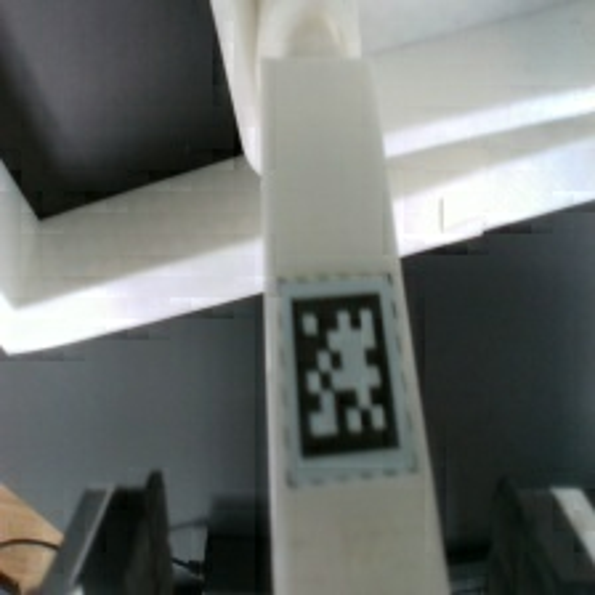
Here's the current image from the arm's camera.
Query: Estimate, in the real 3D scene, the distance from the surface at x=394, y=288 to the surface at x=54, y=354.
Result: 9.5 in
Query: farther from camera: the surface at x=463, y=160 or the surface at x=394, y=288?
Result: the surface at x=463, y=160
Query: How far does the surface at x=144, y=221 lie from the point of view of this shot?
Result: 7.2 in
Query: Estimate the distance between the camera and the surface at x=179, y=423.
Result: 11.9 in
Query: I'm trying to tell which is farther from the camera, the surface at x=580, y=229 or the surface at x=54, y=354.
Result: the surface at x=54, y=354
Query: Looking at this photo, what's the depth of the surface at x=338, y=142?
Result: 4.0 in
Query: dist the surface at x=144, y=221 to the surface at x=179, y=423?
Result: 5.5 in
